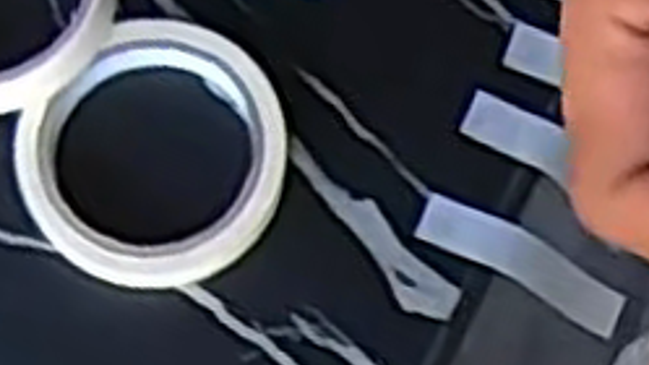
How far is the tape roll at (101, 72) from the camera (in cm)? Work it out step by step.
Opposite edges: (12, 151), (289, 151)
True size ≈ 10.2 cm
Size in the image = 289 − 12 = 277 px
Focal length ≈ 1680 px
Distance from the camera = focal length × true size / size in the image = 1680 × 10.2 / 277 = 61.9 cm
